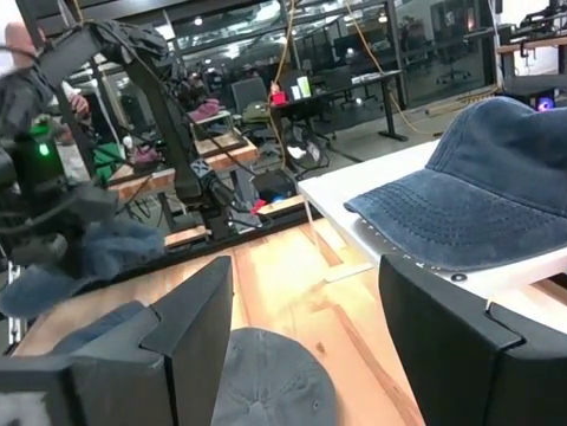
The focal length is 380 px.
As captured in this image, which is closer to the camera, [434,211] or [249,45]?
[434,211]

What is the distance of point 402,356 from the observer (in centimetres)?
9.2

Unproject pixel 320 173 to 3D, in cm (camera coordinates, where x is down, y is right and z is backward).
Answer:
(-44.0, 41.1, -428.0)

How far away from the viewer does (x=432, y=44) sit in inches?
198.33

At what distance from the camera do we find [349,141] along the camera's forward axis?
5.242m

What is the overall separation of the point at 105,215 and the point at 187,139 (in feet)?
0.779

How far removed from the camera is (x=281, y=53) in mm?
4969

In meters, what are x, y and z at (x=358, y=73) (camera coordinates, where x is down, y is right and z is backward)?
(-1.823, 0.984, -5.033)

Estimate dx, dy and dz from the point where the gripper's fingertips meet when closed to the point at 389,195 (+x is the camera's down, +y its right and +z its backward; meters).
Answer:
(-0.030, 0.067, -0.168)

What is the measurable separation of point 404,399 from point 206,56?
17.073 feet

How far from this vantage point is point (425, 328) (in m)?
0.081

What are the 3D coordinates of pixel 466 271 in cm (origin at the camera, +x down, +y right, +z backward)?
(3.6, 11.4, -24.0)

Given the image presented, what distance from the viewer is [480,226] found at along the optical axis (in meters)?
0.247

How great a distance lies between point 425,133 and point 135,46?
4474 millimetres

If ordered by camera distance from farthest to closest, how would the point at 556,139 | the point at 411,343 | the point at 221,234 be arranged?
the point at 221,234 → the point at 556,139 → the point at 411,343

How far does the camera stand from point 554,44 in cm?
324.3

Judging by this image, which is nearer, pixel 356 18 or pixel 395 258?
pixel 395 258

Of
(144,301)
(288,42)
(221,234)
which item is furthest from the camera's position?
(288,42)

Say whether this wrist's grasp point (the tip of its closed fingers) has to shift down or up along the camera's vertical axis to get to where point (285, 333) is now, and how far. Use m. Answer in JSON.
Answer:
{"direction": "down", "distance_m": 0.132}

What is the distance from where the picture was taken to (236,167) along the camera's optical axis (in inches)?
71.27

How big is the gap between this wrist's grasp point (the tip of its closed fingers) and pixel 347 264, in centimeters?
50.0

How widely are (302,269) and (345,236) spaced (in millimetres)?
279

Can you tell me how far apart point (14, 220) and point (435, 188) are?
18.22 inches

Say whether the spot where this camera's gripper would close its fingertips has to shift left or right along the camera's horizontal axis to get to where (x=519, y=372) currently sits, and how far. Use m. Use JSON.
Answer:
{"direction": "right", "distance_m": 0.025}

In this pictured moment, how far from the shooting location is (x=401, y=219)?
25.7 centimetres

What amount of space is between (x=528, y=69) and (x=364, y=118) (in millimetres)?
2054

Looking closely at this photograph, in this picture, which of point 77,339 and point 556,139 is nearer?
point 556,139
